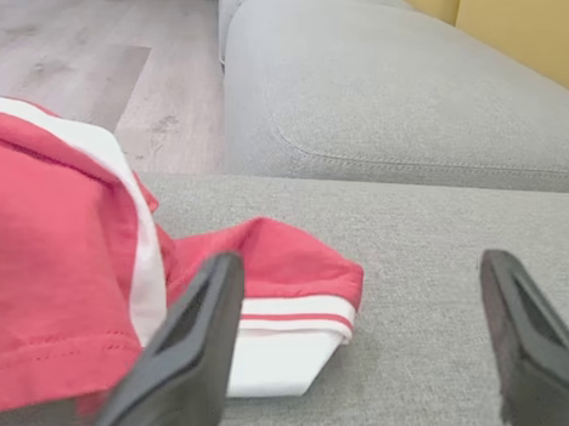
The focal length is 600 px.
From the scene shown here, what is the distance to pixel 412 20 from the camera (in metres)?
1.400

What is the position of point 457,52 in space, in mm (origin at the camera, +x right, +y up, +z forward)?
(316, 292, 1054)

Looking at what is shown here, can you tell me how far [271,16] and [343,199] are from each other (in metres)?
0.902

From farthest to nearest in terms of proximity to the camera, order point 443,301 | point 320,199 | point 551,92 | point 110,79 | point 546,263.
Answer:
point 110,79 → point 551,92 → point 320,199 → point 546,263 → point 443,301

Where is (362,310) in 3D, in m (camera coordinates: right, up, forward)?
(0.039, -0.048, 0.288)

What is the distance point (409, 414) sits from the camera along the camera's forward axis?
23.0 cm

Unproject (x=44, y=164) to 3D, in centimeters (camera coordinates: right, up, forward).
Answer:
(-8.8, 1.8, 23.3)

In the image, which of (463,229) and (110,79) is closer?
(463,229)

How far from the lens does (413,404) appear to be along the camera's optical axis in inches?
9.25

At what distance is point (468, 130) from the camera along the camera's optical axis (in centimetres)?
68.0

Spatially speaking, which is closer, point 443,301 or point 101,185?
point 101,185

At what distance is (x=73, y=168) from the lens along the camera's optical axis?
24.1 centimetres

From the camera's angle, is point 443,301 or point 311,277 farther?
point 443,301

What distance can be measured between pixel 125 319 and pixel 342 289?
9.4 centimetres

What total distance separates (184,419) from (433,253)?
11.30 inches

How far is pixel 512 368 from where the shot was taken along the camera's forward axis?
84mm

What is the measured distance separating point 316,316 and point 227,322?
0.495ft

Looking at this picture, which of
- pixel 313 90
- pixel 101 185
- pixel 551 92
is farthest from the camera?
pixel 551 92

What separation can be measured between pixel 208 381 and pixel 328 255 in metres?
0.181

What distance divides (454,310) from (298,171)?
1.184ft

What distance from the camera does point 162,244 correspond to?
0.857ft

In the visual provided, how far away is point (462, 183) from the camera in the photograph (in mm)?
641

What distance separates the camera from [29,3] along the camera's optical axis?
9.338 ft
